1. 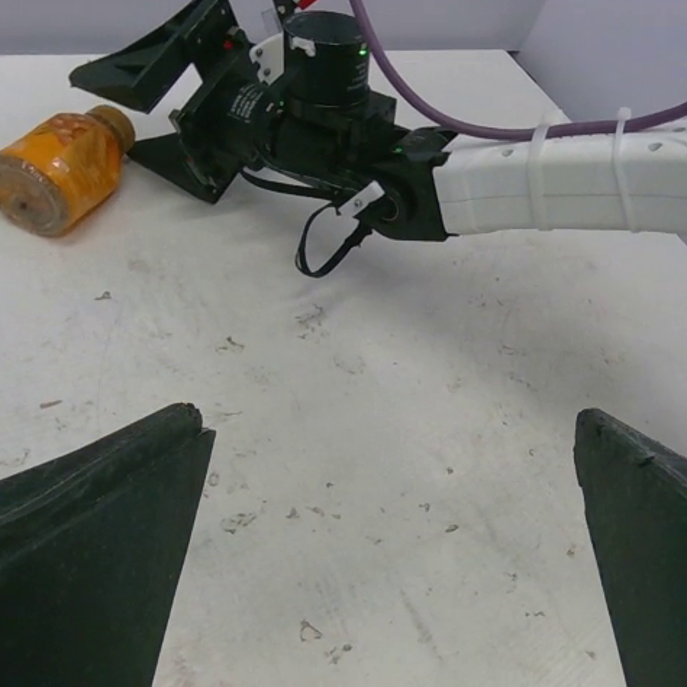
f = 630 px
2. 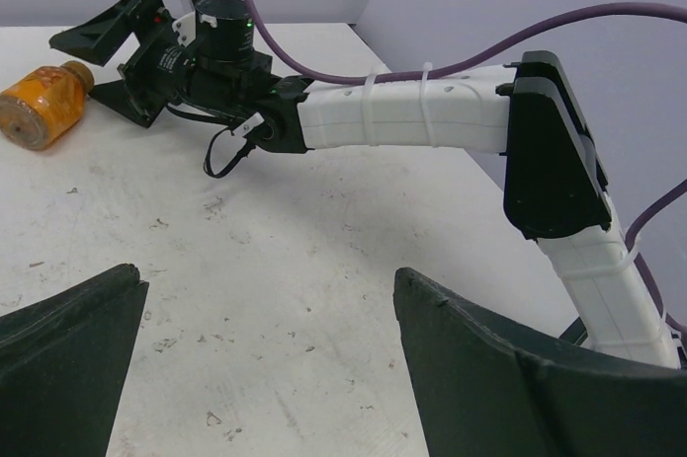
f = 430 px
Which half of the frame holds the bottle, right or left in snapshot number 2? Left.
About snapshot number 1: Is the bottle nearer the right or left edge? Left.
